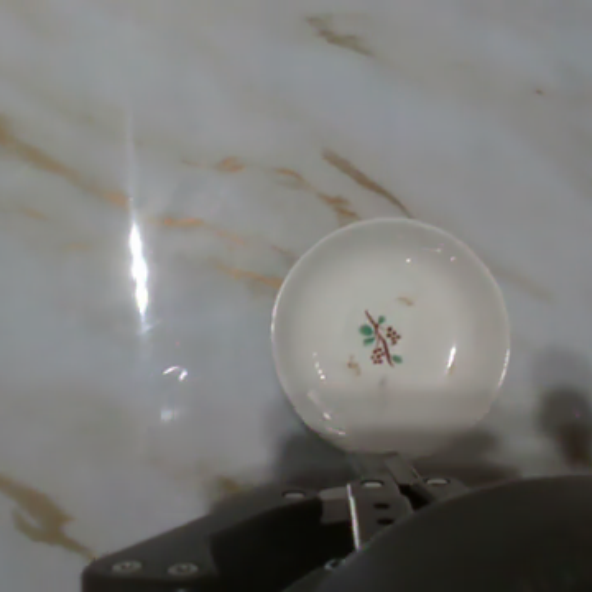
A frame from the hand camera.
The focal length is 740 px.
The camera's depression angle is 82 deg.
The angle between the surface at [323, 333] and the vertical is 80 deg.
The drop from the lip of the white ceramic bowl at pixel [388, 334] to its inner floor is 1.1 cm.
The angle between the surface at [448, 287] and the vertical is 67 deg.
